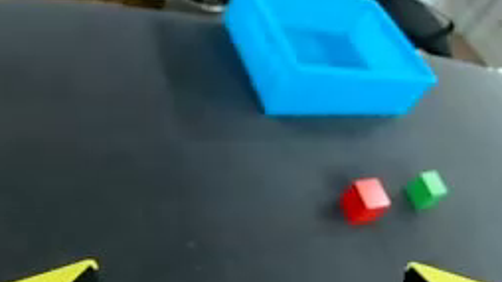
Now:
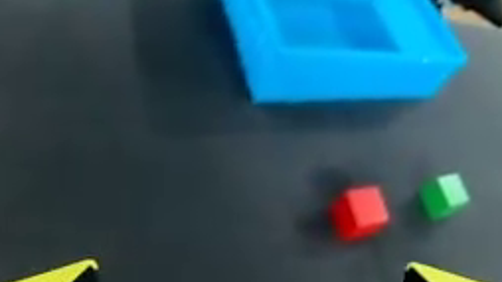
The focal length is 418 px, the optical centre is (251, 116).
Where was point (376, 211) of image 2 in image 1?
[377, 197]
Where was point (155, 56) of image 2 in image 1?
[177, 72]
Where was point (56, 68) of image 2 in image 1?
[90, 77]
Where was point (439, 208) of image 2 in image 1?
[423, 198]
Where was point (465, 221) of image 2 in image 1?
[445, 211]
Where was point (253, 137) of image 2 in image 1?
[268, 141]
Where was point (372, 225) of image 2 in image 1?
[375, 209]
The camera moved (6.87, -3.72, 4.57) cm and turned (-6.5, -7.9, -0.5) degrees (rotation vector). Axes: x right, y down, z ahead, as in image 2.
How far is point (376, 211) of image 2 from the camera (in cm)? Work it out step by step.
In image 1: (377, 197)
Lens distortion: too large to triangulate
Depth by eye ≈ 30.1 cm
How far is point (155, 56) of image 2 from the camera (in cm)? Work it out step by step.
In image 1: (177, 72)
Lens distortion: small
Corrected for the turn = (177, 72) rotated by (6.5, 7.9, 0.5) degrees = (235, 24)
Disparity in x = 235 - 155 = 80 px
Pixels from centre = 235 - 251 = -16 px
Depth = (focal length × move right - pixels from centre × move ahead) / disparity = (418 × 6.87 - (-16) × 4.57) / 80 = (2871.66 - (-73.12)) / 80 = 2944.78 / 80 = 36.8 cm
